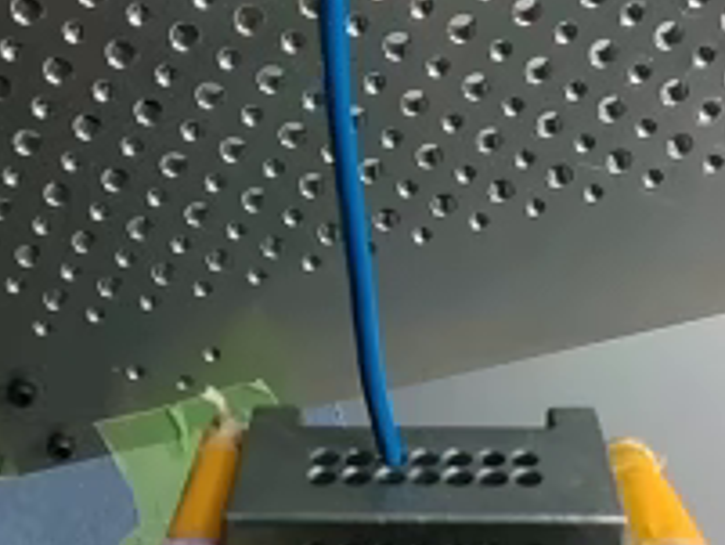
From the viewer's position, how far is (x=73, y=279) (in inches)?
15.08

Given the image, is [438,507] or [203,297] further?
[203,297]

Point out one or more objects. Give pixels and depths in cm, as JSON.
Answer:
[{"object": "connector", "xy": [423, 525], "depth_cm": 10.7}]

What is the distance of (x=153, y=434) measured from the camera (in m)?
0.430

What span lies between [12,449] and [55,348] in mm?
58

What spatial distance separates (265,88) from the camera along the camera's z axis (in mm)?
341

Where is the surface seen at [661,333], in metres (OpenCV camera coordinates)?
(0.114, 0.023, 0.408)

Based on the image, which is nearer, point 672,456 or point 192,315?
point 192,315

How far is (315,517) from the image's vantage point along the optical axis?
10.8cm

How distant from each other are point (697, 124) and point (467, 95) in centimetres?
7.6

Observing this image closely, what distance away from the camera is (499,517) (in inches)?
4.20

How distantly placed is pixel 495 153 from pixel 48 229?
15.2 centimetres

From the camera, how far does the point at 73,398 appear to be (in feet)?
1.369

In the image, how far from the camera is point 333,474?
0.115 meters

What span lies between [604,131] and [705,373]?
0.124 m

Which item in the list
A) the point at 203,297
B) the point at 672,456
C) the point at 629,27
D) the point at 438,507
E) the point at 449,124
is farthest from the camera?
the point at 672,456

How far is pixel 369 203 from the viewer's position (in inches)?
14.35

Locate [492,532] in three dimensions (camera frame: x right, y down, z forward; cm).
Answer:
(1.3, 2.6, 10.7)
